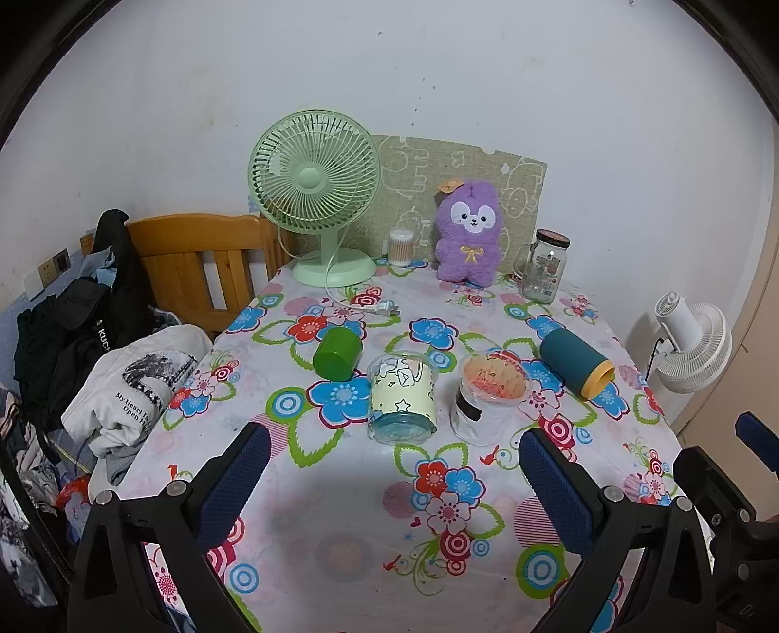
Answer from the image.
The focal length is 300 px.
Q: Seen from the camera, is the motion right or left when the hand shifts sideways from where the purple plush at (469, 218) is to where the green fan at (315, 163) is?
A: left
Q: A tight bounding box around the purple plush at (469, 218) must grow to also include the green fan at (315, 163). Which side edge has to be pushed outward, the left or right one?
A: left
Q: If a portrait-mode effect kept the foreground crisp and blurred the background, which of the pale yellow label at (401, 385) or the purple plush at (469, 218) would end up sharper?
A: the pale yellow label
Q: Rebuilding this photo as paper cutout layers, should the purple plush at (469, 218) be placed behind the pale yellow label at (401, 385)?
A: yes
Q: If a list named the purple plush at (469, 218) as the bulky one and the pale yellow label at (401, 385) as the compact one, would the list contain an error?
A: no
